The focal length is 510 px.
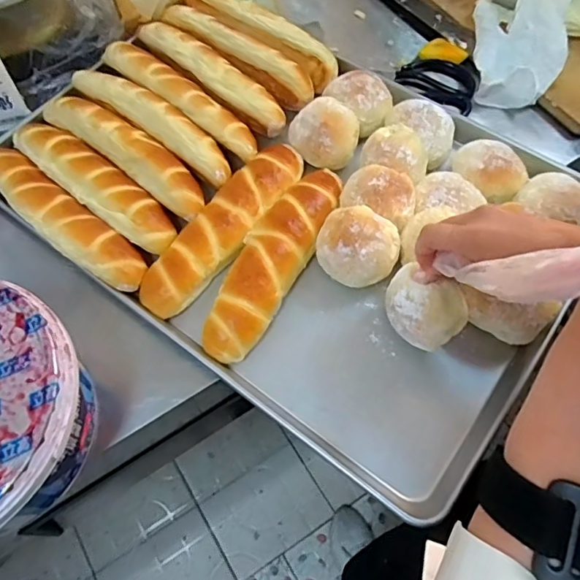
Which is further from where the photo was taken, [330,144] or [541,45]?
[541,45]

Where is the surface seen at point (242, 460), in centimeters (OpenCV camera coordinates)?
(-11.0, 39.9, 118.3)

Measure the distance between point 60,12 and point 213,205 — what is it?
1.062 ft

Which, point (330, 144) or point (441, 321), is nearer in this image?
point (441, 321)

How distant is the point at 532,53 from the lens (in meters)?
0.616

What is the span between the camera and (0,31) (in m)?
0.587

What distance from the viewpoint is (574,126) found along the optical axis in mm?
591

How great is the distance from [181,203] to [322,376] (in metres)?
0.222

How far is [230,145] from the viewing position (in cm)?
54.3

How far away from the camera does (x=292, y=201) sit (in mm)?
509

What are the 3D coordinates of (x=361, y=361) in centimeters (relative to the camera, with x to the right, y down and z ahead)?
(6.8, 6.8, 48.0)

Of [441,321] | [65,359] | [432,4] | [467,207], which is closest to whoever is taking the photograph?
[65,359]

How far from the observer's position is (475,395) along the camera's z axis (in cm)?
46.4

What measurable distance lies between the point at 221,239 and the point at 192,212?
4.5 centimetres

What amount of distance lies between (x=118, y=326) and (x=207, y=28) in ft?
1.197

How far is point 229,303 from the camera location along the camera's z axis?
1.522ft

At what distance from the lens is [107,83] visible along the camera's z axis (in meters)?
0.562

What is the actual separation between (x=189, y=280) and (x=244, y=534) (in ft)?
2.772

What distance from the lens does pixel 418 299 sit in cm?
43.5

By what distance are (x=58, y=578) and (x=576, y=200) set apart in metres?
1.179

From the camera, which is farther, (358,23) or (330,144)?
(358,23)

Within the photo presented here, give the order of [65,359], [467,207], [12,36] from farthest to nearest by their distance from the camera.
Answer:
[12,36] > [467,207] > [65,359]

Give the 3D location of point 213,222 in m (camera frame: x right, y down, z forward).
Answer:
(-0.076, -0.067, 0.501)
